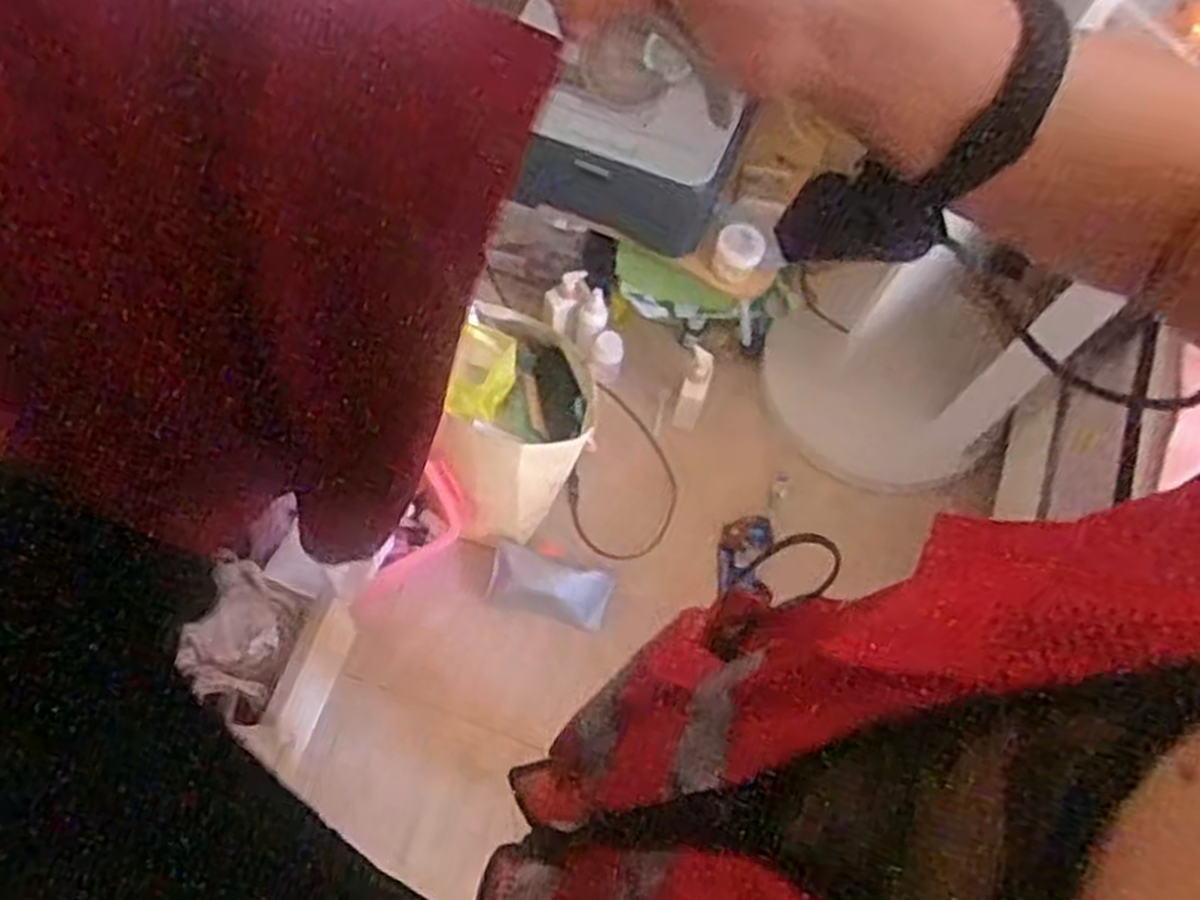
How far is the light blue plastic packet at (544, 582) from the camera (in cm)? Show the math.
Edges: (491, 567), (609, 604)
Real size ≈ 19.1 cm
Size in the image = √((609 - 491)² + (604 - 567)²) = 124 px
Focal length ≈ 960 px
Distance from the camera = focal length · real size / size in the image = 960 · 19.1 / 124 = 147.9 cm
